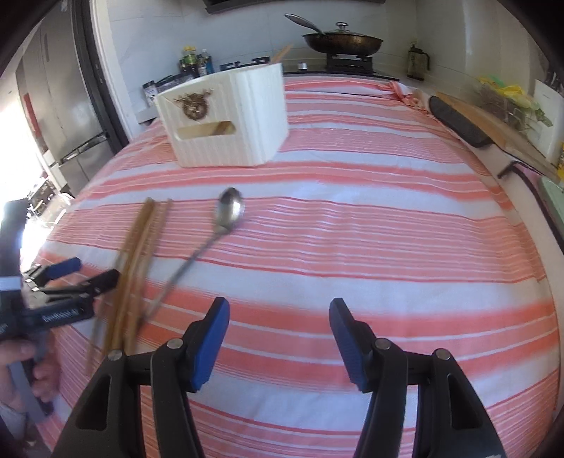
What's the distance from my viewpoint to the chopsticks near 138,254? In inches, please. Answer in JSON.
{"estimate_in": 7.4}

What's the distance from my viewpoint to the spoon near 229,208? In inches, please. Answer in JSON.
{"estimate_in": 7.3}

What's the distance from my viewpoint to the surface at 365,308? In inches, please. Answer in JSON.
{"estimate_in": 5.3}

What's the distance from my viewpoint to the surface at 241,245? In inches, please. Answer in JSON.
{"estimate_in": 7.1}

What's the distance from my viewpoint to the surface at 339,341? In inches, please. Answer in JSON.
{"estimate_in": 3.7}

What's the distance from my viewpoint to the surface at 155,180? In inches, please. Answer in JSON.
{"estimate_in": 11.1}

